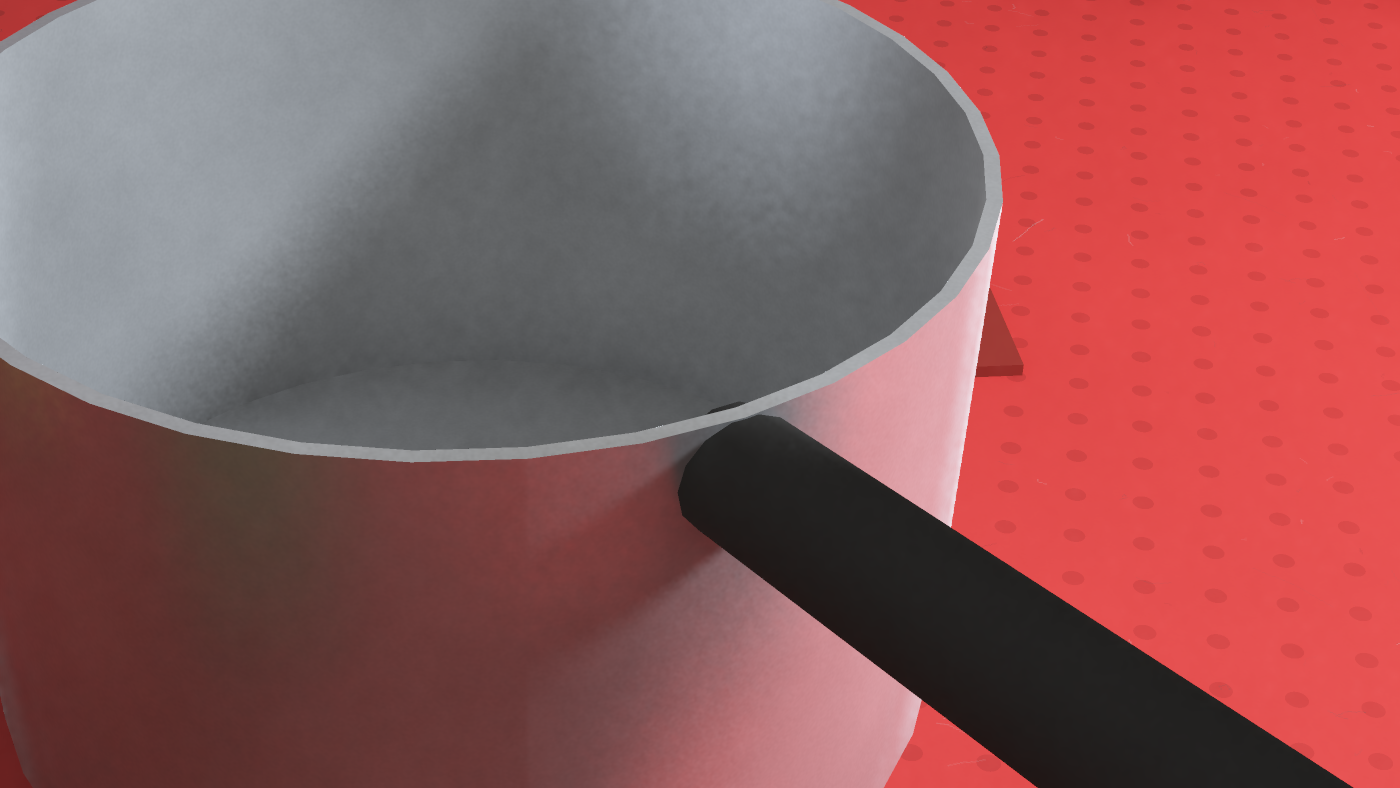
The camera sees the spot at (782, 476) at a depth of 0.330 meters.
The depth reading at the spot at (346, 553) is 0.344 meters.
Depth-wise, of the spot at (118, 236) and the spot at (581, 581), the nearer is the spot at (581, 581).
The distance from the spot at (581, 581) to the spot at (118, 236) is 0.184 meters.
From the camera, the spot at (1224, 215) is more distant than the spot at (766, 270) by 0.122 meters.
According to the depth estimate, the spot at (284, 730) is 0.369 meters from the camera.
